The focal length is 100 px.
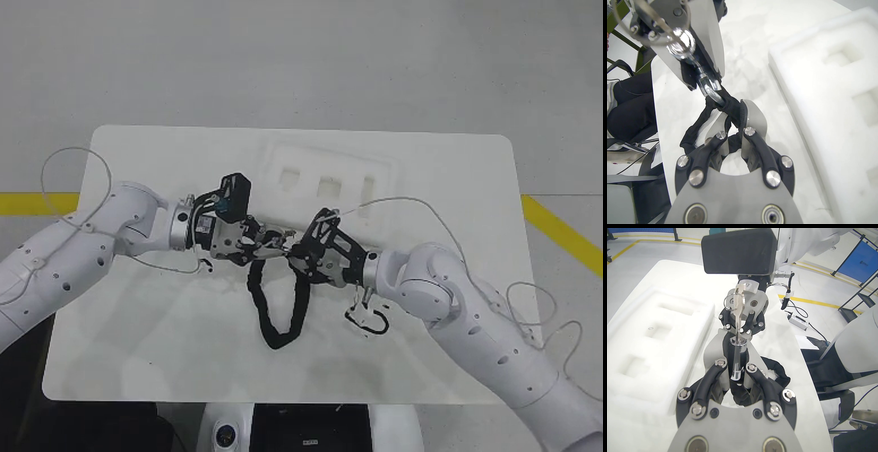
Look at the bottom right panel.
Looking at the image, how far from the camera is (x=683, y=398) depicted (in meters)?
0.068

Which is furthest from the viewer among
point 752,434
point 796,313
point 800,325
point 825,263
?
point 825,263

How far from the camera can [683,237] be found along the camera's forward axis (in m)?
2.125

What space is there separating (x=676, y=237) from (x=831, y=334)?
3558 mm

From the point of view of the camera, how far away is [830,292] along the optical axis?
2.126 metres

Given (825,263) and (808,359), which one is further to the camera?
(825,263)

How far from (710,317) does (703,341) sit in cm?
7.8

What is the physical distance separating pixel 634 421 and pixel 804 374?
16.88 inches

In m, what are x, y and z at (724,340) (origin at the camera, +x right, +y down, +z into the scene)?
(-0.013, -0.002, 0.106)

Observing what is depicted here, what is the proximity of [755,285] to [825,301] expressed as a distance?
248.5cm

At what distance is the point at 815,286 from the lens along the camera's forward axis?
213.4 centimetres

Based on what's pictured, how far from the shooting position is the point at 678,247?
187.6cm

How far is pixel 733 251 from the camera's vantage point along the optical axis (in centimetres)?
8.1

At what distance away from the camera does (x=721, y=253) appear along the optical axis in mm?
84

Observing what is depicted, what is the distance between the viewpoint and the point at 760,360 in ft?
0.313

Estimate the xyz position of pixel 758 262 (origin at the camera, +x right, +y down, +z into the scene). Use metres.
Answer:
(0.018, -0.066, 0.081)

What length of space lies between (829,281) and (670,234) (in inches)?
160.92

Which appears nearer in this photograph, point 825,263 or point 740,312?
point 740,312

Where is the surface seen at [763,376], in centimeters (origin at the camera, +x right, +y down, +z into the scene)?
(2.1, 2.6, 7.8)

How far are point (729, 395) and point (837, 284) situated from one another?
154.66 inches

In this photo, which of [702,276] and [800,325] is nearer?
[702,276]

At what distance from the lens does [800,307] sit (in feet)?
5.277

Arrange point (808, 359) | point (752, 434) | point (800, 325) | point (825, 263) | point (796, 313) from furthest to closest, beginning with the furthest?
point (825, 263) → point (796, 313) → point (800, 325) → point (808, 359) → point (752, 434)
